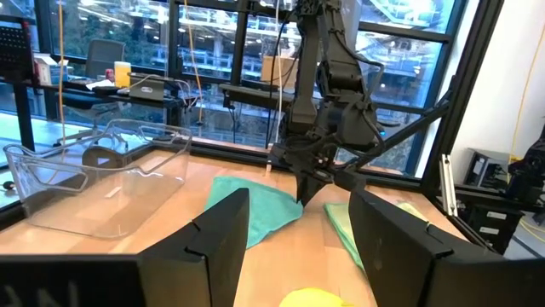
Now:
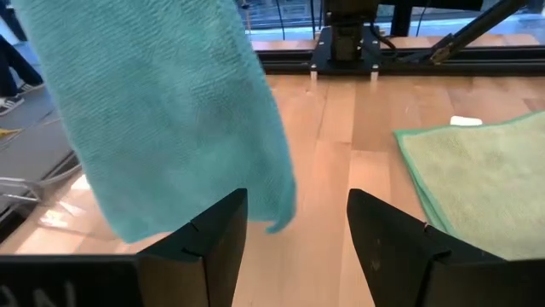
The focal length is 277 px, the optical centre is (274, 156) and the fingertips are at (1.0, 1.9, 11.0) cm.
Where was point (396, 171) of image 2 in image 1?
[325, 225]
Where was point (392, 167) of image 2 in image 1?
[323, 224]
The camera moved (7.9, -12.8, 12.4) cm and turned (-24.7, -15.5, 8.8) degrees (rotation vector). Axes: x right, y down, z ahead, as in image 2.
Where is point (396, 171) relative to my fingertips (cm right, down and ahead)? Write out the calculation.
Match in image 1: (325, 225)
Lens distortion: small
Without the rotation = (325, 225) rotated by (24.7, 15.5, -8.8) degrees = (410, 88)
Shift in y = 88 - 171 = -83 px
Pixels from centre = 88 - 156 = -68 px
Depth = (focal length * move down - pixels from centre * move ahead) / shift = (277 * (-12.8) - (-68) * 12.4) / (-83) = (-3545.6 - (-843.2)) / (-83) = -2702.4 / (-83) = 32.6 cm
Right of the camera ~ 14.5 cm
Down from the camera ~ 1.9 cm
Offset = (right, down, depth) - fingertips = (14.5, 1.9, 32.6) - (1.0, 1.9, 11.0) = (13.5, 0.0, 21.6) cm
Would the fingertips close on that exact spot? no
